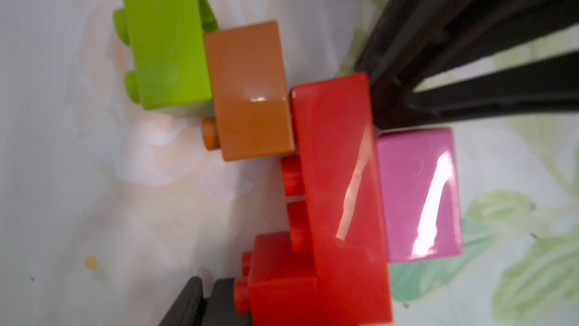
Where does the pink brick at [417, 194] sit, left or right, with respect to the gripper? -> The pink brick at [417, 194]? right.
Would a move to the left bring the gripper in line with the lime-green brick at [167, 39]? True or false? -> True.
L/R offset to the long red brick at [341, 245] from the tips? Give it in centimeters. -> Roughly 2.3 cm to the right for the long red brick at [341, 245].
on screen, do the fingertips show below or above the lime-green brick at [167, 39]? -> The fingertips appear below the lime-green brick at [167, 39] in the shot.
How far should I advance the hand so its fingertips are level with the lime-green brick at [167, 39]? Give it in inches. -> 0.5 in more.
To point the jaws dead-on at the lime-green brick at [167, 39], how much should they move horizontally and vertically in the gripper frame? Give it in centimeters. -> The in-plane displacement from the gripper axis to the lime-green brick at [167, 39] amounts to 2.6 cm to the left and 8.6 cm up.
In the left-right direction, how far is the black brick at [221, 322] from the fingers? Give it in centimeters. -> Best guess: 1.3 cm to the left.
